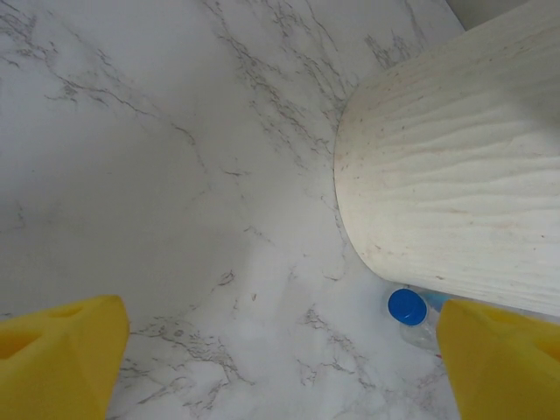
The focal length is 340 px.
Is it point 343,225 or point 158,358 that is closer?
point 158,358

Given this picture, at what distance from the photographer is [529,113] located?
0.18 metres

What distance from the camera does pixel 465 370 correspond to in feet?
0.27

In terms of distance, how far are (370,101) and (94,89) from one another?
206 millimetres

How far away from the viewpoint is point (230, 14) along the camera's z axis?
0.24 meters

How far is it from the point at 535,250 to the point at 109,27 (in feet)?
0.88

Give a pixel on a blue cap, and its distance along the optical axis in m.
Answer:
[407, 306], 0.311 m

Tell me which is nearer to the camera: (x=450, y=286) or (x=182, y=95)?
(x=182, y=95)

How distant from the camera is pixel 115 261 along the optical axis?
185mm

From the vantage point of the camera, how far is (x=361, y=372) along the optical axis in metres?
0.32

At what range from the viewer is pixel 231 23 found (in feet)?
0.78

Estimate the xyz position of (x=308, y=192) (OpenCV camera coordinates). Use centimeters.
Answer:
(2.4, -1.3, 28.0)

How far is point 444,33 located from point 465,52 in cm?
27.8

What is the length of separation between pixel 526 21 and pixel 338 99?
0.14 m

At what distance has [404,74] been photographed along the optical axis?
0.886 ft

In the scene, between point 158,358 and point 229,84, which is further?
point 229,84

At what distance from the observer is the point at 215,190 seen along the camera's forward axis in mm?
226

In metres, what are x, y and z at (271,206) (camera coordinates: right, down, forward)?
(-0.005, -0.002, 0.255)
